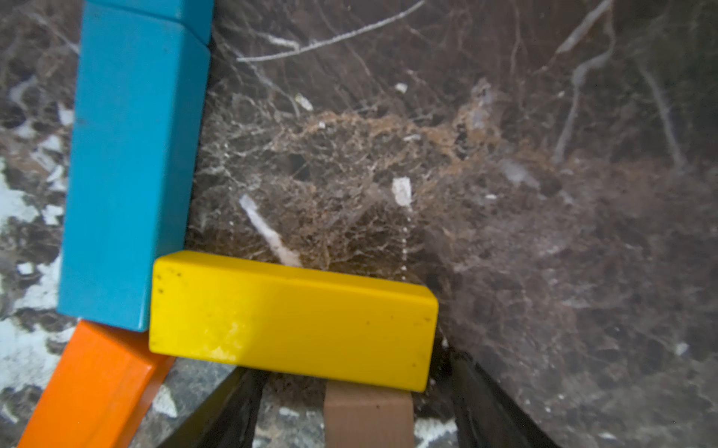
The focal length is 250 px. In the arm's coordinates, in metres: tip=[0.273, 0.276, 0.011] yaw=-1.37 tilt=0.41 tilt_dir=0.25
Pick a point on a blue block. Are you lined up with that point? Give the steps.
Blue block: pixel (143, 59)
Going straight down, the gripper lands at: (358, 367)
Gap right in the picture ≈ -0.062 m
Gap up in the picture ≈ 0.095 m
Picture right, in the arm's axes = (cos(yaw), sin(yaw)) = (cos(-1.37), sin(-1.37)) = (0.199, -0.980)
Picture up, in the arm's axes = (-sin(yaw), cos(yaw)) = (0.980, 0.199)
Move = gap right * picture right + gap up * picture up = -0.062 * (0.199, -0.980) + 0.095 * (0.980, 0.199) = (0.081, 0.080) m
Target = tip + move = (0.273, 0.276) + (0.081, 0.080) = (0.354, 0.356) m
Distance to move = sqrt(0.081^2 + 0.080^2) = 0.114 m
Lined up (within 0.02 m)? 0.114 >= 0.02, so no
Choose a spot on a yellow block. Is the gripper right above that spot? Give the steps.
Yellow block: pixel (255, 314)
Going straight down, the gripper lands at: (358, 367)
Gap right in the picture ≈ -0.032 m
Gap up in the picture ≈ 0.025 m
Picture right, in the arm's axes = (cos(yaw), sin(yaw)) = (cos(-1.37), sin(-1.37)) = (0.199, -0.980)
Picture up, in the arm's axes = (-sin(yaw), cos(yaw)) = (0.980, 0.199)
Move = gap right * picture right + gap up * picture up = -0.032 * (0.199, -0.980) + 0.025 * (0.980, 0.199) = (0.018, 0.036) m
Target = tip + move = (0.273, 0.276) + (0.018, 0.036) = (0.291, 0.312) m
Distance to move = sqrt(0.018^2 + 0.036^2) = 0.040 m
Lined up (within 0.02 m)? 0.040 >= 0.02, so no
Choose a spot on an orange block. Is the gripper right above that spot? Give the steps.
Orange block: pixel (108, 377)
Going straight down, the gripper lands at: (358, 367)
Gap right in the picture ≈ -0.083 m
Gap up in the picture ≈ 0.004 m
Picture right, in the arm's axes = (cos(yaw), sin(yaw)) = (cos(-1.37), sin(-1.37)) = (0.199, -0.980)
Picture up, in the arm's axes = (-sin(yaw), cos(yaw)) = (0.980, 0.199)
Move = gap right * picture right + gap up * picture up = -0.083 * (0.199, -0.980) + 0.004 * (0.980, 0.199) = (-0.013, 0.082) m
Target = tip + move = (0.273, 0.276) + (-0.013, 0.082) = (0.260, 0.358) m
Distance to move = sqrt((-0.013)^2 + 0.082^2) = 0.083 m
Lined up (within 0.02 m)? 0.083 >= 0.02, so no
